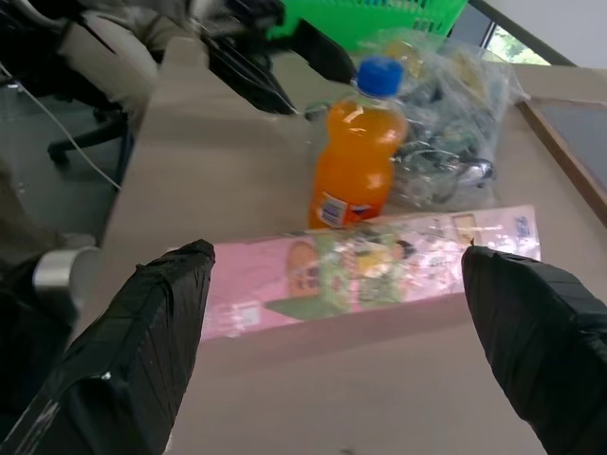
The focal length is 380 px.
Distance from camera to the point at [554, 386]: does it exceed 4 inches? Return a boolean. false
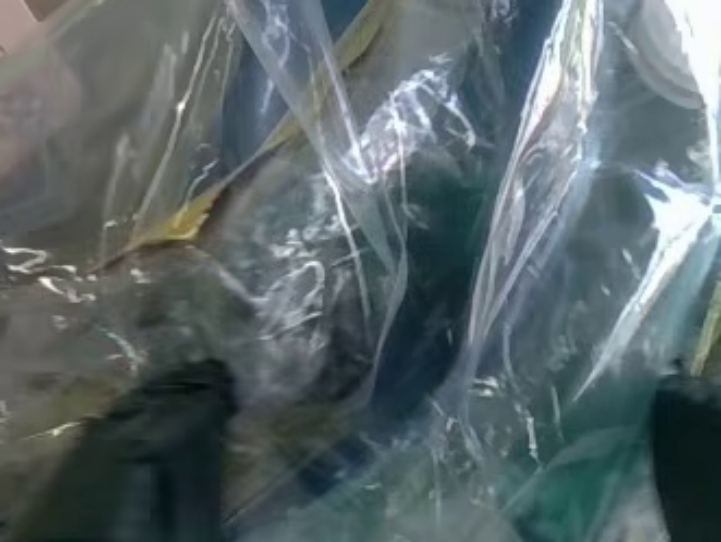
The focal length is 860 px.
Distance from camera to the point at [608, 423]: does it exceed 2 inches? Return a boolean. true
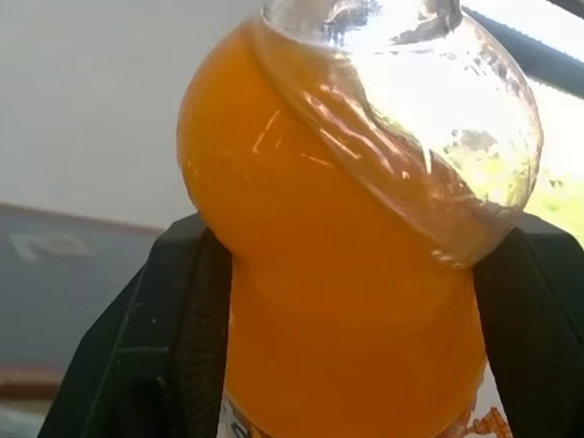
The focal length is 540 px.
Distance from camera to the point at [391, 61]: does it exceed 2 inches? Return a boolean. true
